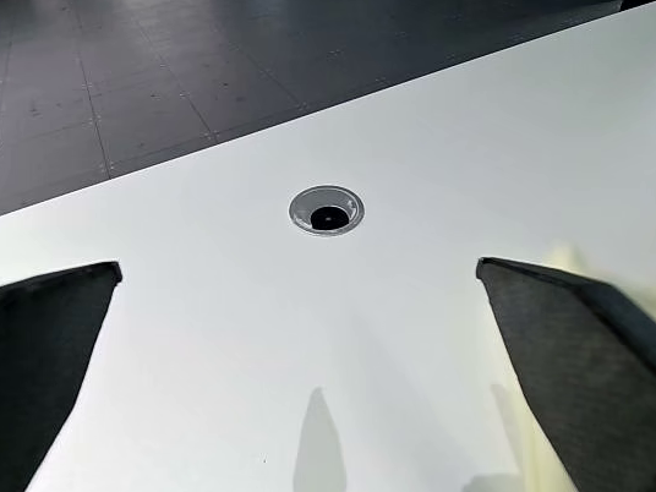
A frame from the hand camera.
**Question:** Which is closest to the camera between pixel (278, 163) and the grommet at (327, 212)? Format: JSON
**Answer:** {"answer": "grommet at (327, 212)"}

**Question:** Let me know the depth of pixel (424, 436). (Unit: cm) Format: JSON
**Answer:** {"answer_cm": 18.2}

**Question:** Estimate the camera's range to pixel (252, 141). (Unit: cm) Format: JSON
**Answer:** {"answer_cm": 40.3}

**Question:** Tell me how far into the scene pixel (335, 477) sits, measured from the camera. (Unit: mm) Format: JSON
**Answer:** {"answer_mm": 172}

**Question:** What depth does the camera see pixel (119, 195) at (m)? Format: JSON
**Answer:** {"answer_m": 0.345}

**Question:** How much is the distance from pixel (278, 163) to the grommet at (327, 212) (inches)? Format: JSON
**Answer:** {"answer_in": 3.5}

